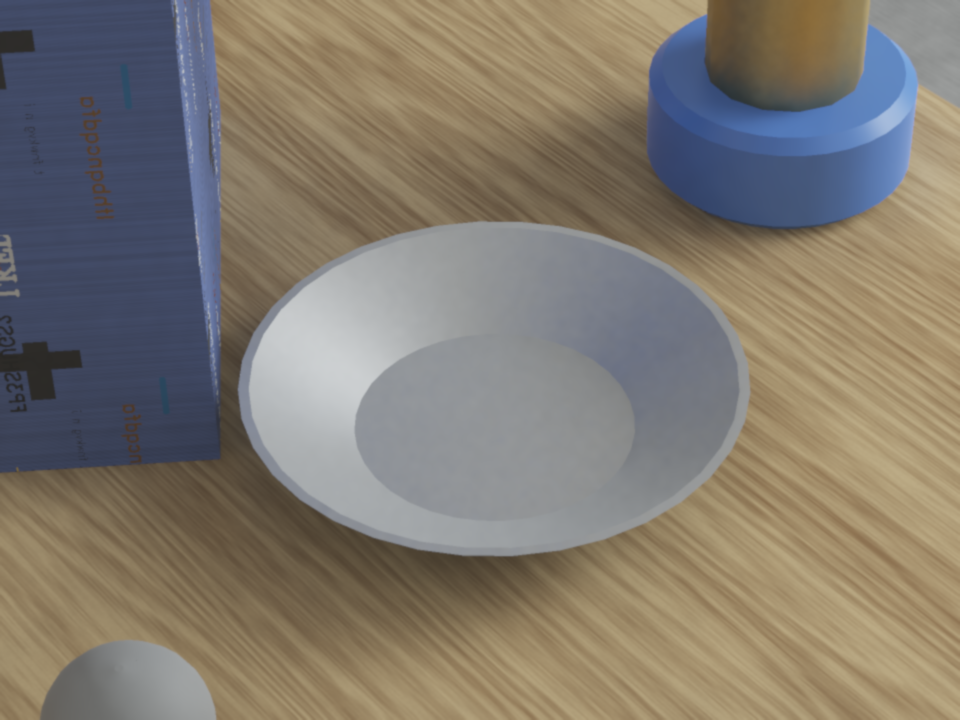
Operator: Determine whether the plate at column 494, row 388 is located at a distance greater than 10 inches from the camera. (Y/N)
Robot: Y
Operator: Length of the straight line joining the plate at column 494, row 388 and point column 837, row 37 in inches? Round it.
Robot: Straight line: 6 inches.
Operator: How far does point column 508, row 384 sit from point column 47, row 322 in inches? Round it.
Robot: Around 5 inches, point to point.
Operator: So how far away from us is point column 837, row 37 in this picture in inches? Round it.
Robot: Roughly 31 inches from the viewpoint.
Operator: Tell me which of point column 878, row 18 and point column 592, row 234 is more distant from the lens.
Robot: The more distant is point column 878, row 18.
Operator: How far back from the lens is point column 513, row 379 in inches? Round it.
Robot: Close to 30 inches.
